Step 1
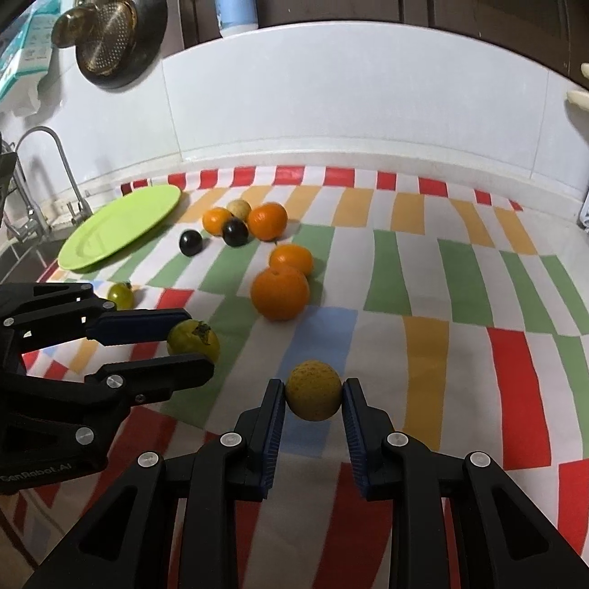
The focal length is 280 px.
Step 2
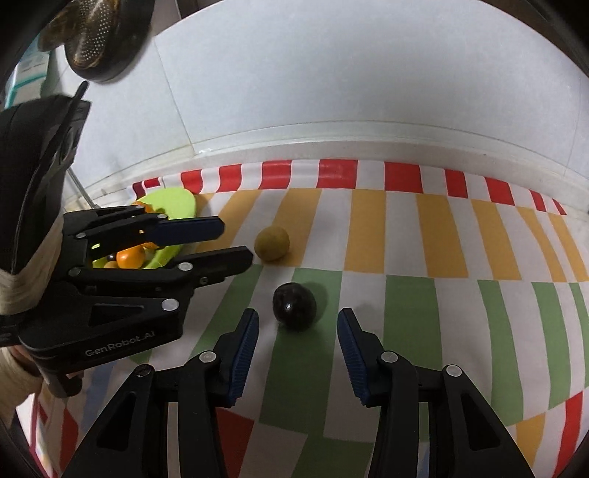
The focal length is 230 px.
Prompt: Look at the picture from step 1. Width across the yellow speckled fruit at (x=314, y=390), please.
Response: A gripper closing on the yellow speckled fruit at (x=314, y=390) needs an opening of about 24mm.

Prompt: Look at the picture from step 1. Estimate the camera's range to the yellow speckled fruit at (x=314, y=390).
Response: The photo places the yellow speckled fruit at (x=314, y=390) at a depth of 108mm.

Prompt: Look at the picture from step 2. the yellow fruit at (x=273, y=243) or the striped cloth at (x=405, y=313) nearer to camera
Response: Looking at the yellow fruit at (x=273, y=243) and the striped cloth at (x=405, y=313), what sits nearer the lens is the striped cloth.

